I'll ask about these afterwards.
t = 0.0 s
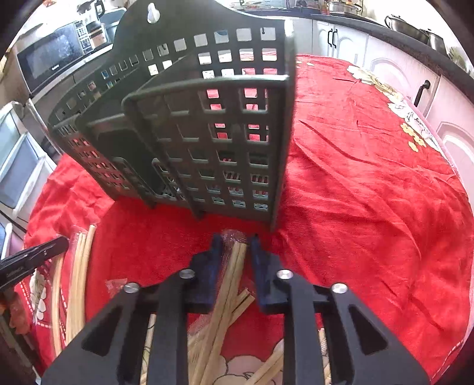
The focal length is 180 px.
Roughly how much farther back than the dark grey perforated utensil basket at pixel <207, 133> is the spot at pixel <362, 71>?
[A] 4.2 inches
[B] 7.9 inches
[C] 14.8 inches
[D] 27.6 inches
B
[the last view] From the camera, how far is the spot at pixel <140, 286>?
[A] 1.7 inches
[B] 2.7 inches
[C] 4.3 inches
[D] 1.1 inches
B
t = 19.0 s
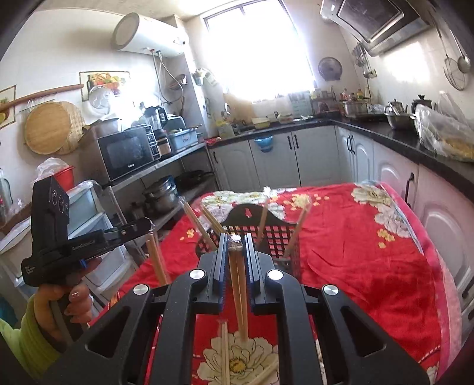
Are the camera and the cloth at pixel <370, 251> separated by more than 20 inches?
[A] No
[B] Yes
A
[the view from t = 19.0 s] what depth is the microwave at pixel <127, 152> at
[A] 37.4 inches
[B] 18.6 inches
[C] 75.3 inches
A
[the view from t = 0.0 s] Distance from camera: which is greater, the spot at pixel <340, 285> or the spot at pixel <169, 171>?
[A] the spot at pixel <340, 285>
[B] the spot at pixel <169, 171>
B
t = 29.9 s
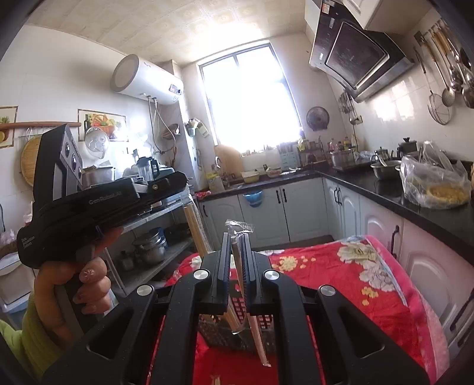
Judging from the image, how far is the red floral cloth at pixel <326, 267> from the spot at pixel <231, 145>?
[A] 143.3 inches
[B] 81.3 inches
B
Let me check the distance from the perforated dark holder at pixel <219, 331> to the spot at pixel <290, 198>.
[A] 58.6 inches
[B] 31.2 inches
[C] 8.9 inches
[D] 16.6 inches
A
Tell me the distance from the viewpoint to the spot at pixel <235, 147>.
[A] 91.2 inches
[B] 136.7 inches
A
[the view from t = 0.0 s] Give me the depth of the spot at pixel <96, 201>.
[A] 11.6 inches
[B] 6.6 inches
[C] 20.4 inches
B
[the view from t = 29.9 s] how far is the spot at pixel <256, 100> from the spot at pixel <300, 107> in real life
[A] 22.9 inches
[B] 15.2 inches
A
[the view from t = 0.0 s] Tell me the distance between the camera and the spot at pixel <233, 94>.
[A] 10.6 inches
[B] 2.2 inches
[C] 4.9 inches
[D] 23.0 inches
B
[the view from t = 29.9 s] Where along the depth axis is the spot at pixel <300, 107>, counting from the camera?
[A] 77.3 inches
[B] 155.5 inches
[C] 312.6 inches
A
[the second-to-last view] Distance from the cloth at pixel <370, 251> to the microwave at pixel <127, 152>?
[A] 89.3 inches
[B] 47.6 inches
B
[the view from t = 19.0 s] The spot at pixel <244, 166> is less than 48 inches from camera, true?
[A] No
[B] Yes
A
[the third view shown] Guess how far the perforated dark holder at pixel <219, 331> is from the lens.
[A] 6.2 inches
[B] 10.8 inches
B
